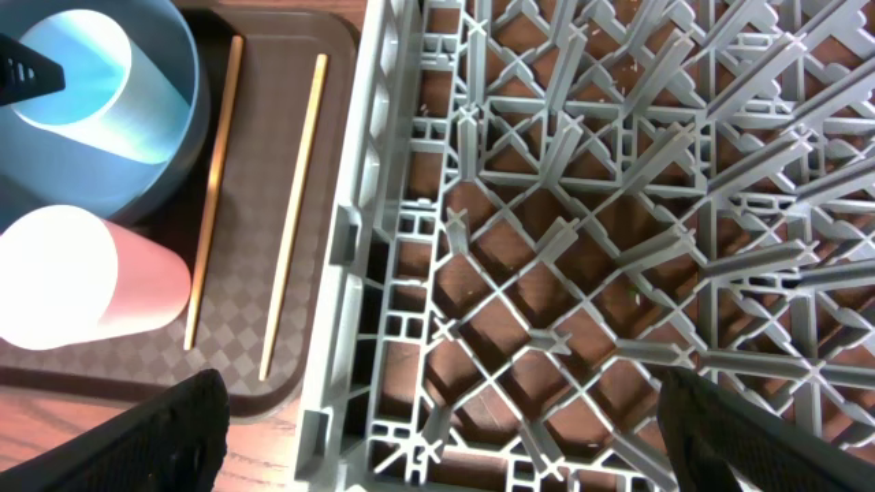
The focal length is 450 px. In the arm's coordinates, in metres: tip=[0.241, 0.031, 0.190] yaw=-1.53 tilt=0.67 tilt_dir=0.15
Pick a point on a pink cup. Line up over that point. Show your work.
Pink cup: pixel (96, 284)
Going straight down, the gripper lands at: (462, 368)
Offset right in the picture ≈ -0.186 m
Offset up in the picture ≈ 0.044 m
Picture right, in the arm's axes = (cos(yaw), sin(yaw)) = (cos(-1.53), sin(-1.53)) = (0.041, -0.999)
Picture up, in the arm's axes = (-sin(yaw), cos(yaw)) = (0.999, 0.041)
Move = offset right × picture right + offset up × picture up = -0.186 × (0.041, -0.999) + 0.044 × (0.999, 0.041) = (0.036, 0.188) m
Goal = tip + move = (0.241, 0.031) + (0.036, 0.188) = (0.277, 0.219) m
Distance to move = √(0.036² + 0.188²) = 0.191 m
Lined up before the move (within 0.02 m)? 0.191 ≥ 0.02, so no
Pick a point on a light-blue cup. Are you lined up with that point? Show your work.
Light-blue cup: pixel (119, 110)
Going straight down, the gripper lands at: (462, 368)
Offset right in the picture ≈ -0.194 m
Offset up in the picture ≈ 0.146 m
Picture right, in the arm's axes = (cos(yaw), sin(yaw)) = (cos(-1.53), sin(-1.53)) = (0.041, -0.999)
Picture up, in the arm's axes = (-sin(yaw), cos(yaw)) = (0.999, 0.041)
Move = offset right × picture right + offset up × picture up = -0.194 × (0.041, -0.999) + 0.146 × (0.999, 0.041) = (0.138, 0.200) m
Goal = tip + move = (0.241, 0.031) + (0.138, 0.200) = (0.379, 0.231) m
Distance to move = √(0.138² + 0.200²) = 0.243 m
Lined up (within 0.02 m)? 0.243 ≥ 0.02, so no
